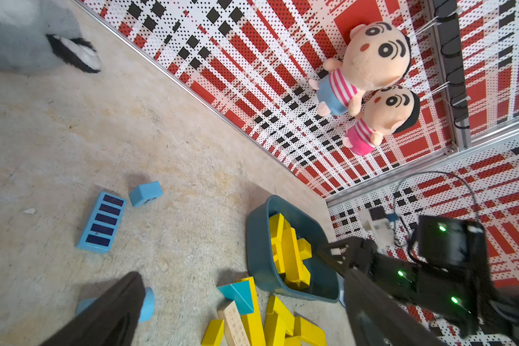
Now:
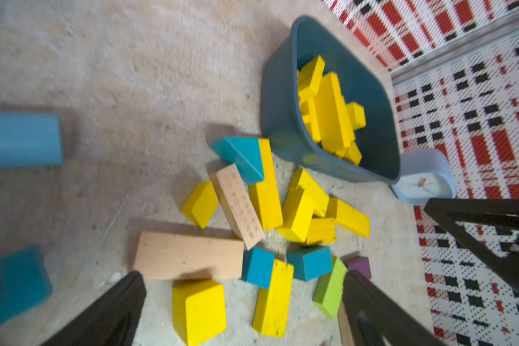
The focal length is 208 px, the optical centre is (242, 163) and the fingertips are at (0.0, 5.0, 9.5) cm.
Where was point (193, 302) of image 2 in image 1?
out of view
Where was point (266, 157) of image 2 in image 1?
[253, 293]
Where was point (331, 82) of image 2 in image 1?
[290, 233]
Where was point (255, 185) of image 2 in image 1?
[246, 315]
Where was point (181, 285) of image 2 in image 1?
out of view
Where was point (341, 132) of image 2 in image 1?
[297, 269]
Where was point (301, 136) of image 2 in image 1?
[274, 276]
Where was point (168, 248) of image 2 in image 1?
out of view
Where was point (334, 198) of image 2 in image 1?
[298, 317]
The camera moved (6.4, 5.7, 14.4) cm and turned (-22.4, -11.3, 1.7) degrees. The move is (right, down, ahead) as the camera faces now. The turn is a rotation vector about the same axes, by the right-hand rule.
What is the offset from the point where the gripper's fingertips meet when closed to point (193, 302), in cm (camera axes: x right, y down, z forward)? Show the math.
Same point in image 1: out of view, so can't triangulate
Depth ≈ 14.1 cm
Right of the camera ≈ -3.3 cm
Down from the camera ≈ 8.8 cm
From the fingertips = (right, down, depth) - fingertips = (-3.3, 8.8, 14.1) - (0.0, 5.0, 9.5) = (-3.3, 3.8, 4.6) cm
Between the fingers? no
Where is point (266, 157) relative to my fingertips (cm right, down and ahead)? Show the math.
Same point in image 1: (253, 293)
Lens distortion: small, but non-square pixels can throw off triangulation
Depth ≈ 22.9 cm
Right of the camera = (x - centre x) · depth / focal length = (266 - 242) · 22.9 / 208 = 2.6 cm
Down from the camera = (y - centre y) · depth / focal length = (157 - 163) · 22.9 / 208 = -0.7 cm
From the fingertips = (right, down, depth) - fingertips = (2.6, -0.7, 22.9) - (0.0, 5.0, 9.5) = (2.6, -5.7, 13.4) cm
Between the fingers? no
